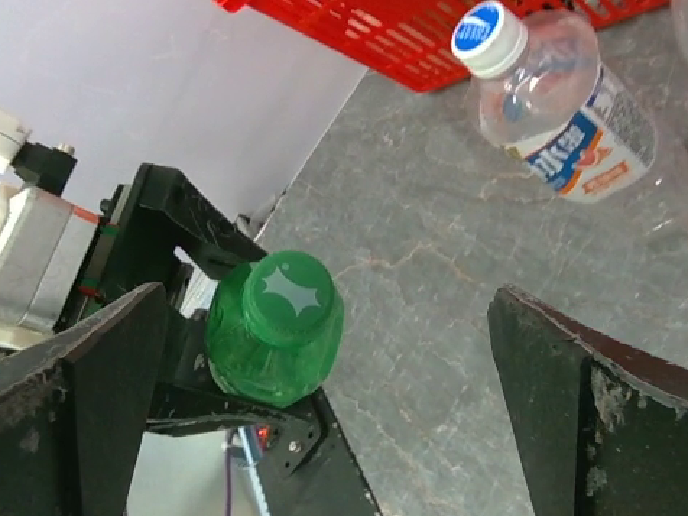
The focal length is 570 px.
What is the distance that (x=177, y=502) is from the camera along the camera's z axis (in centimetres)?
61.1

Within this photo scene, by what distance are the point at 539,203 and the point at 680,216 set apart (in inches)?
4.38

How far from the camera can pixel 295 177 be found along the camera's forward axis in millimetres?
758

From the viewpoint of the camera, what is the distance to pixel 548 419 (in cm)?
11.2

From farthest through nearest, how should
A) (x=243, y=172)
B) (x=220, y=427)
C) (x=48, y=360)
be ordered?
(x=243, y=172) > (x=220, y=427) > (x=48, y=360)

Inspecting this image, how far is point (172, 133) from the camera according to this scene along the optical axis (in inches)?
29.27

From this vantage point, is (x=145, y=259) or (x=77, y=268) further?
(x=145, y=259)

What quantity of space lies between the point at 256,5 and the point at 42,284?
0.382m

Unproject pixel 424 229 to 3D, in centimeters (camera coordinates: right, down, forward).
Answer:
(7.5, -2.7, 53.1)

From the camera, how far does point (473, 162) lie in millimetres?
512

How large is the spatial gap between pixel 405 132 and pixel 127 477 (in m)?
0.526

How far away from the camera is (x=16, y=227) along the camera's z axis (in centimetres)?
16.8

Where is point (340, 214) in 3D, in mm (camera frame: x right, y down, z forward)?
(-4, -50, 645)

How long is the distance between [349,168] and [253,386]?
0.463m

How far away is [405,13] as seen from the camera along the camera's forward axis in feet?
1.513

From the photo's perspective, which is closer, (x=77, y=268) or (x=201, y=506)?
(x=77, y=268)

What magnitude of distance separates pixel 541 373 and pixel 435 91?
0.515m

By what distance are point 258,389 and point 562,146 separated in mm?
185

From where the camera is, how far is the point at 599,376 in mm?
90

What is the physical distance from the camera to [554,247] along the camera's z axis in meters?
0.418

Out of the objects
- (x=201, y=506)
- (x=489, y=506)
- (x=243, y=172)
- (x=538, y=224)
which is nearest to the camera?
(x=489, y=506)

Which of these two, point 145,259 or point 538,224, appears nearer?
point 145,259

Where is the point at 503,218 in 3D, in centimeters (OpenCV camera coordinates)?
(13.0, -3.2, 46.2)
